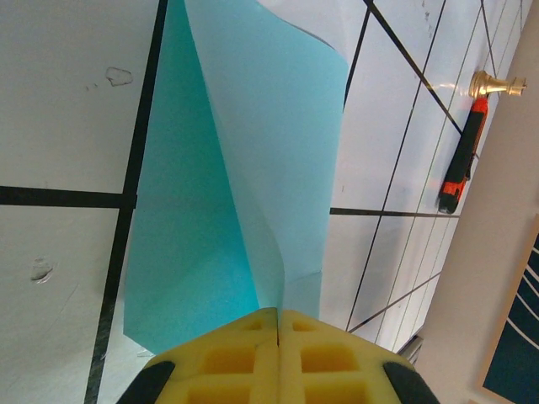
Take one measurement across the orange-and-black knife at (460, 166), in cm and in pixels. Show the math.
True size ≈ 14.7 cm
Edges: (443, 212), (487, 98)
Size in the image = sqrt((487 - 443)^2 + (212 - 98)^2) = 122 px
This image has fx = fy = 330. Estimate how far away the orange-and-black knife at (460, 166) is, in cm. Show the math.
Distance = focal length * true size / size in the image = 330 * 14.7 / 122 = 39.8 cm
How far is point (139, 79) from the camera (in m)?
0.082
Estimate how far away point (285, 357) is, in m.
0.065
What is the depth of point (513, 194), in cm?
55.8
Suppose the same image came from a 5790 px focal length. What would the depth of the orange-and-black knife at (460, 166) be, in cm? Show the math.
Distance = focal length * true size / size in the image = 5790 * 14.7 / 122 = 697.6 cm
